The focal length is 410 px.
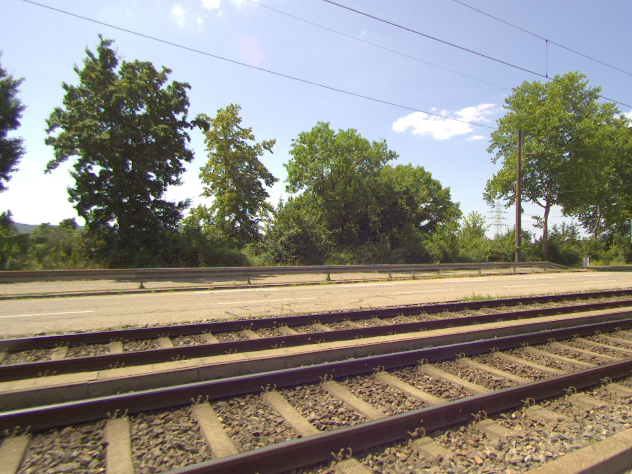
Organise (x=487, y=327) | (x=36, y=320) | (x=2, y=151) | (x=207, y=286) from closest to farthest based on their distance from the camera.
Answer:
(x=487, y=327) < (x=36, y=320) < (x=207, y=286) < (x=2, y=151)

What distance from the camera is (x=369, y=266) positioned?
2070 centimetres

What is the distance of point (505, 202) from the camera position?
3863cm

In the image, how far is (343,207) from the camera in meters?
29.3

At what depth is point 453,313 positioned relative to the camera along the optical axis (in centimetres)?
874

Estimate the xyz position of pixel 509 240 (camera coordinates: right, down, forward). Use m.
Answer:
(17.70, 0.34, 35.93)

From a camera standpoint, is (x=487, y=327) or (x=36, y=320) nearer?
(x=487, y=327)

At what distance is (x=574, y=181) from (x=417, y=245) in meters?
18.7

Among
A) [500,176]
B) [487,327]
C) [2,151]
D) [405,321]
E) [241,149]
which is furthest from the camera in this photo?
[500,176]

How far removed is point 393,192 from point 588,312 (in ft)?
75.0

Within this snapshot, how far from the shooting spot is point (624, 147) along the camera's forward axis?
3967 centimetres

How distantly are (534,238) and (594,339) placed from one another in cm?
3535

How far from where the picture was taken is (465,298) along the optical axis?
35.5ft

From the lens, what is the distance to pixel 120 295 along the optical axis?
43.4 feet

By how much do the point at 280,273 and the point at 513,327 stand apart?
48.7ft

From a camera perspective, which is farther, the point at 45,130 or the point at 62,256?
the point at 45,130

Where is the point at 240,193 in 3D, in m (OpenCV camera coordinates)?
(-4.59, -2.53, 25.22)

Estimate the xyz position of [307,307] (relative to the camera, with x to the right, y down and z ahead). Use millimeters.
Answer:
(-204, 1698, 10222)

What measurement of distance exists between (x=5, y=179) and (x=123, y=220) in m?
7.33

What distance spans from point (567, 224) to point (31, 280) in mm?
49761

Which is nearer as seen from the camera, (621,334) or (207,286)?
(621,334)

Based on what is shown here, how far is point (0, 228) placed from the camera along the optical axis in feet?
70.5

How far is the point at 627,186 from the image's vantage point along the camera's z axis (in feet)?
133
